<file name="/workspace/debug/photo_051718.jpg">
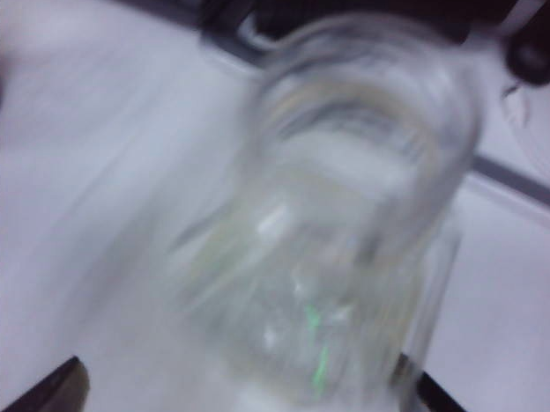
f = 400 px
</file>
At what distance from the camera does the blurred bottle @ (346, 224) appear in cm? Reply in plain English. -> The estimated depth of the blurred bottle @ (346, 224) from the camera is 21.5 cm.
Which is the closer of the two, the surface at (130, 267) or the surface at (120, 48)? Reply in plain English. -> Between the surface at (120, 48) and the surface at (130, 267), the nearer to the camera turns out to be the surface at (130, 267).
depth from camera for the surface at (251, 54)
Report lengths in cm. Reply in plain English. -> The estimated depth of the surface at (251, 54) from the camera is 27.2 cm.
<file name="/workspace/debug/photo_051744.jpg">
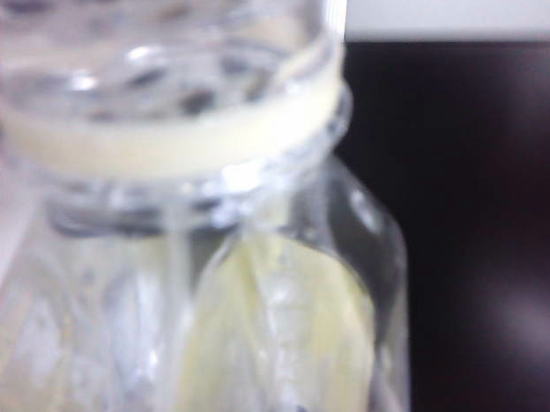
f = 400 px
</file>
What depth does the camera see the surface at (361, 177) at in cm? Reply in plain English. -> The scene depth at the surface at (361, 177) is 20.4 cm.
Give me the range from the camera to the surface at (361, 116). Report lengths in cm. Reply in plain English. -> The surface at (361, 116) sits 20.2 cm from the camera.
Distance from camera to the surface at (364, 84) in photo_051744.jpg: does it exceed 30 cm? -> nope
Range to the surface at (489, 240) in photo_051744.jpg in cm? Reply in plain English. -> Looking through the camera, the surface at (489, 240) in photo_051744.jpg is about 18.6 cm away.
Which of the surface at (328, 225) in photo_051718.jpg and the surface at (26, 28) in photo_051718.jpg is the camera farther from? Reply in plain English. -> Seen from the camera, of the surface at (328, 225) in photo_051718.jpg and the surface at (26, 28) in photo_051718.jpg the further one is the surface at (26, 28) in photo_051718.jpg.
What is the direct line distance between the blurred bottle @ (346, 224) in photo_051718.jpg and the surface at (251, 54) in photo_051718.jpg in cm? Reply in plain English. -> Taking depth into account, the blurred bottle @ (346, 224) in photo_051718.jpg and the surface at (251, 54) in photo_051718.jpg are 13.7 cm apart.
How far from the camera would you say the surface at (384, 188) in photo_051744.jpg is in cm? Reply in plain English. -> Looking through the camera, the surface at (384, 188) in photo_051744.jpg is about 20.1 cm away.
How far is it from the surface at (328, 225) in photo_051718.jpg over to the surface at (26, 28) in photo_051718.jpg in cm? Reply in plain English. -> Going straight from the surface at (328, 225) in photo_051718.jpg to the surface at (26, 28) in photo_051718.jpg covers 26.4 cm.
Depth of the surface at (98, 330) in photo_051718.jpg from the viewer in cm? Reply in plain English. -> Measured from the camera, the surface at (98, 330) in photo_051718.jpg is 19.8 cm away.
